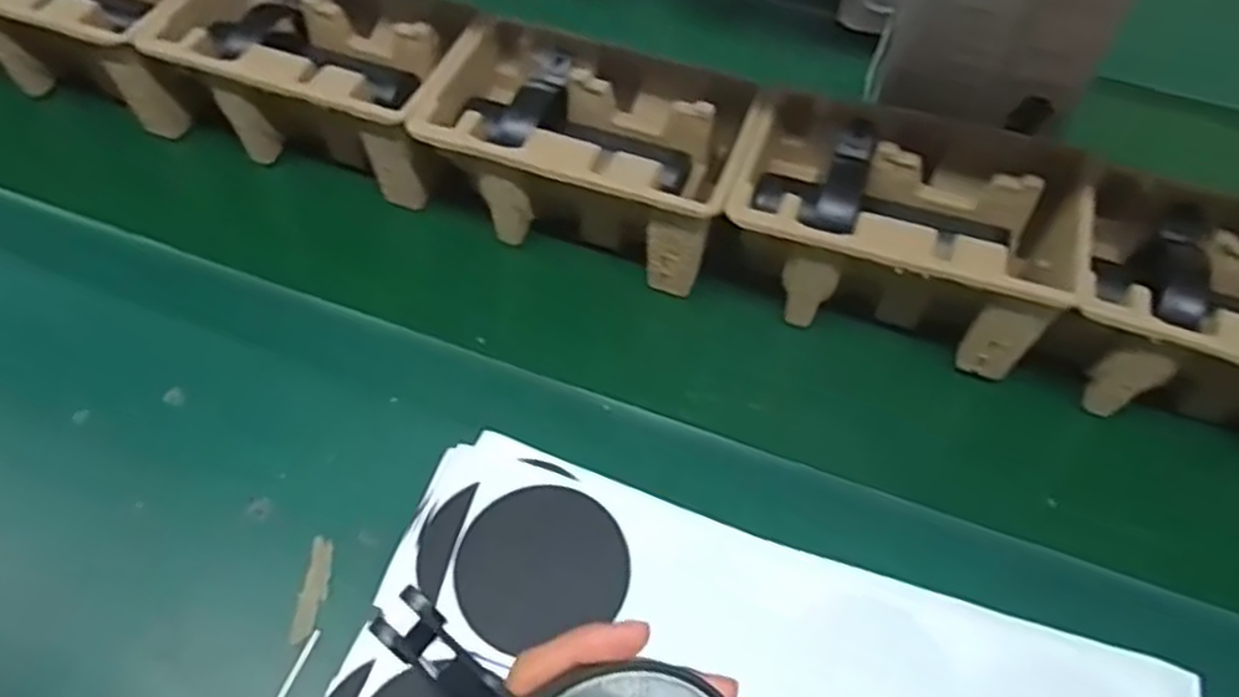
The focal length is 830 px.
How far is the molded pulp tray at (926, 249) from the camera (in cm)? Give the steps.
Opposite edges: (726, 197), (1078, 279)
Physical span ~ 26.2 cm
Span in the image = sqrt((1078 - 726)**2 + (279 - 197)**2) = 361 px
Depth = focal length * physical span / span in the image = 830 * 26.2 / 361 = 60.2 cm
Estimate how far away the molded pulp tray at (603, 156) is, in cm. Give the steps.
Opposite edges: (415, 109), (724, 203)
Physical span ~ 24.7 cm
Span in the image = sqrt((724 - 415)**2 + (203 - 109)**2) = 323 px
Depth = focal length * physical span / span in the image = 830 * 24.7 / 323 = 63.5 cm
